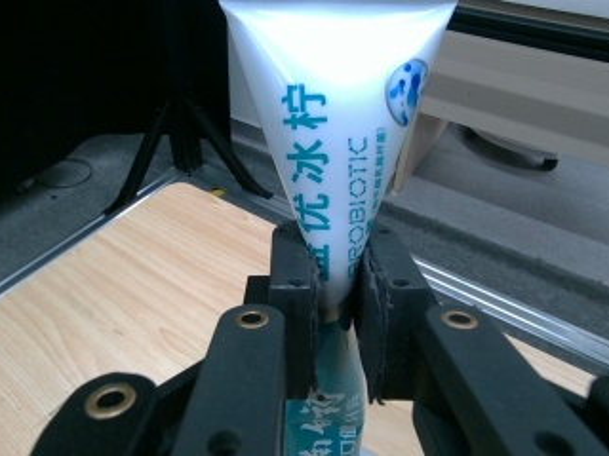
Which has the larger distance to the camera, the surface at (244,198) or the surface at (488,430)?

The surface at (244,198)

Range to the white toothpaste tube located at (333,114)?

69 mm

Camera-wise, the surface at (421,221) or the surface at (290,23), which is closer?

The surface at (290,23)

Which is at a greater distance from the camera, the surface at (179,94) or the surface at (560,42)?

The surface at (179,94)

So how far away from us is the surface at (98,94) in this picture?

1406 mm

